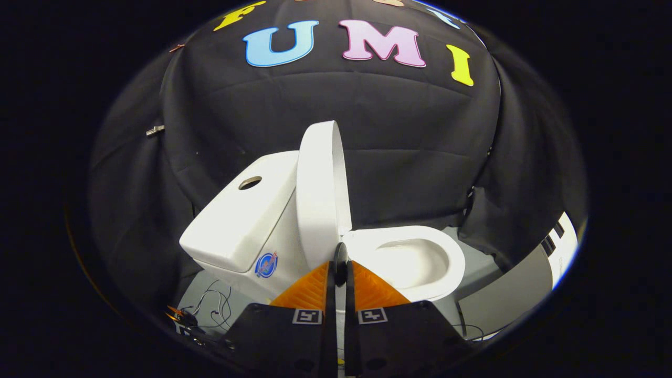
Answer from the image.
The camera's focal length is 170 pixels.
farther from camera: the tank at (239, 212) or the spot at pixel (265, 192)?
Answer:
the spot at pixel (265, 192)
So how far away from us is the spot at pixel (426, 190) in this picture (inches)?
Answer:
approximately 34.3 inches
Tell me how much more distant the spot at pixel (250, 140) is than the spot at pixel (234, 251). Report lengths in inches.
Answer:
approximately 18.6 inches
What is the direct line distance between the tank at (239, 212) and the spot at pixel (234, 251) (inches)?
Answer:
approximately 2.9 inches
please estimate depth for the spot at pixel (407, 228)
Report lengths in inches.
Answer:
approximately 22.6 inches
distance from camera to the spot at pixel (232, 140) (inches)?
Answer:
approximately 23.7 inches
